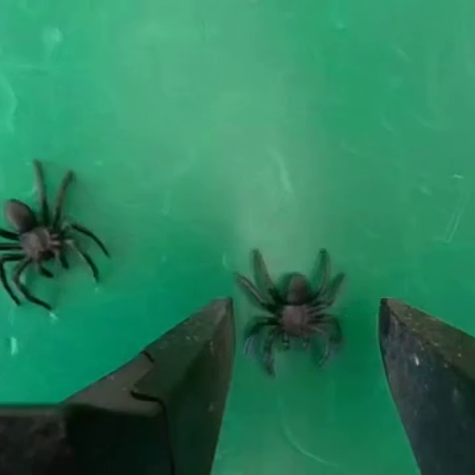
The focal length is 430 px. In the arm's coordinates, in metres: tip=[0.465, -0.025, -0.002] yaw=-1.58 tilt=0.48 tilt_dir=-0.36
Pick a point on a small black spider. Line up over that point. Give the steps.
Small black spider: pixel (292, 318)
Spot straight below the gripper: (305, 315)
Error right in the image ≈ -0.004 m
Error up in the image ≈ -0.001 m
Image right, in the arm's axes = (cos(yaw), sin(yaw)) = (cos(-1.58), sin(-1.58)) = (-0.009, -1.000)
Image up, in the arm's axes = (-sin(yaw), cos(yaw)) = (1.000, -0.009)
Move = error right · image right + error up · image up = -0.004 · (-0.009, -1.000) + (-0.001) · (1.000, -0.009) = (-0.001, 0.004) m
Goal = tip + move = (0.465, -0.025) + (-0.001, 0.004) = (0.464, -0.021) m
Length of the move = √((-0.001)² + 0.004²) = 0.004 m
Lined up before the move (within 0.02 m)? 0.004 < 0.02, so yes
